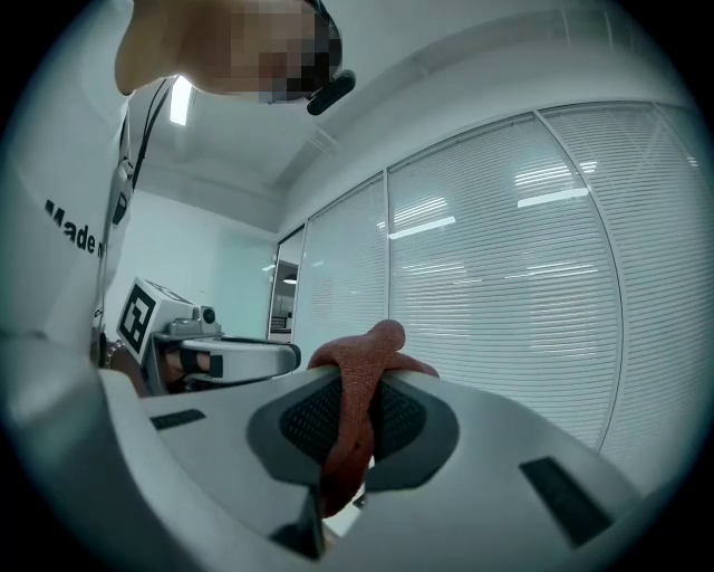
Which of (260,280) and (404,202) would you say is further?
(260,280)

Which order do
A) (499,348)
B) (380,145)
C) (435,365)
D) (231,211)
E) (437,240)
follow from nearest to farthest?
(499,348) < (435,365) < (437,240) < (380,145) < (231,211)

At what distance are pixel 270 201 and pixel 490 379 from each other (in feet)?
10.472

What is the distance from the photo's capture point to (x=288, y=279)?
2503mm

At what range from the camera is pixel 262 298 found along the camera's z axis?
2.255m

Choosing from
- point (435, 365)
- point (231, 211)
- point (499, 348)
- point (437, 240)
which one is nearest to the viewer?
point (499, 348)

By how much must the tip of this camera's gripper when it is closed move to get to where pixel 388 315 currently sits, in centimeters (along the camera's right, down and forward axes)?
(17.8, 12.3, 80.9)

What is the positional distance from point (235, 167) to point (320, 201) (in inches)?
72.33

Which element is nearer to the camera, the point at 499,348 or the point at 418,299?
the point at 499,348

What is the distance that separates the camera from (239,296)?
2.041 metres

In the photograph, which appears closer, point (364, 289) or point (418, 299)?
point (418, 299)

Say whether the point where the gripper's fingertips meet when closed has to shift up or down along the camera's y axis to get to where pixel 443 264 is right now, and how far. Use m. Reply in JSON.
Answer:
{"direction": "up", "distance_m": 0.148}

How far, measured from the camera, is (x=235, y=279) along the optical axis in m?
2.026

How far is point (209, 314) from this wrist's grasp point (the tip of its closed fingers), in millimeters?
177

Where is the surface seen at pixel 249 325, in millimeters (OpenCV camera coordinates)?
(-1527, 589, 2098)

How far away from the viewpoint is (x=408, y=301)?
864mm

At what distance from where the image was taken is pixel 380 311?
967 mm

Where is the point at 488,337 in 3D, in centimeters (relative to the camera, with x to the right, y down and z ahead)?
(53.7, 22.4, 57.8)

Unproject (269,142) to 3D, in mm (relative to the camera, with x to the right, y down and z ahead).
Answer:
(-1200, -1914, 1729)

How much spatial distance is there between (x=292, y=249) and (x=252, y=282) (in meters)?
0.756

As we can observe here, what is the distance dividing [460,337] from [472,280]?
0.257 meters

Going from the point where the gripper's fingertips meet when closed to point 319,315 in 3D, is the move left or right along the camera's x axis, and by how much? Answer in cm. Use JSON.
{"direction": "left", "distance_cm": 31.0}

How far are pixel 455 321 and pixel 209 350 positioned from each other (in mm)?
814

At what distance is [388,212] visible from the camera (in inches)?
40.82

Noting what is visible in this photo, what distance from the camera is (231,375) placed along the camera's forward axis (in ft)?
0.359

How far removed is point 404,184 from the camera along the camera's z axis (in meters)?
1.004

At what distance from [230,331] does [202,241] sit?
125.6 cm
